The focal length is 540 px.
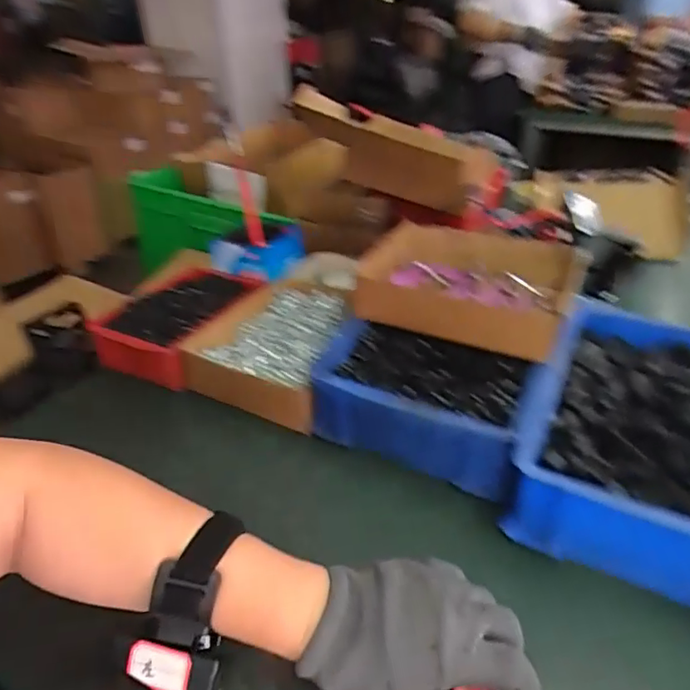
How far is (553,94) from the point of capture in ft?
7.659

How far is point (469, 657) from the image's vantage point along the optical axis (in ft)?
0.952

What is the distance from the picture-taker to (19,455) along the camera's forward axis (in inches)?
12.14

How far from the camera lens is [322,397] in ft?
1.657

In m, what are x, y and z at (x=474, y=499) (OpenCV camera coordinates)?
(0.114, 0.136, 0.480)

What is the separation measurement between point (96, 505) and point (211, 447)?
0.797 ft

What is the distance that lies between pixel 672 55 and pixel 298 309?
2.405 meters

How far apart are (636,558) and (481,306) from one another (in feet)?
0.999

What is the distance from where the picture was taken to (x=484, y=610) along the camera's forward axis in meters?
0.317

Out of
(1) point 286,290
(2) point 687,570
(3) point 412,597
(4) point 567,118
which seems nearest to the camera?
(3) point 412,597

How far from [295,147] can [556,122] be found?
158.2 cm

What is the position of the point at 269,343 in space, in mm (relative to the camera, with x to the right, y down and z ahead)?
(-90, -1, 651)

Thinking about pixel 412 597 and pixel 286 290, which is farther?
pixel 286 290

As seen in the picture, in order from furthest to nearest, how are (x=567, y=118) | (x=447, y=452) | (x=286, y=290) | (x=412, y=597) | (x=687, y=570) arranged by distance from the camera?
(x=567, y=118) → (x=286, y=290) → (x=447, y=452) → (x=687, y=570) → (x=412, y=597)

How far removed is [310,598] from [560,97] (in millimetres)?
2561

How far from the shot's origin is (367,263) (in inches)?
25.61

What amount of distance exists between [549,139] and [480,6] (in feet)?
2.371

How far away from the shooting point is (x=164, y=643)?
1.040 ft

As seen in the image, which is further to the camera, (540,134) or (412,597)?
(540,134)

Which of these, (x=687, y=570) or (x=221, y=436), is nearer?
(x=687, y=570)

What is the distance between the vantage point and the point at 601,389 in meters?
0.508

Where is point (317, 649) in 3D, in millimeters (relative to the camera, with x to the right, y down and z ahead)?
(-15, 170, 302)

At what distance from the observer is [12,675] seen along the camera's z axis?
1.189ft
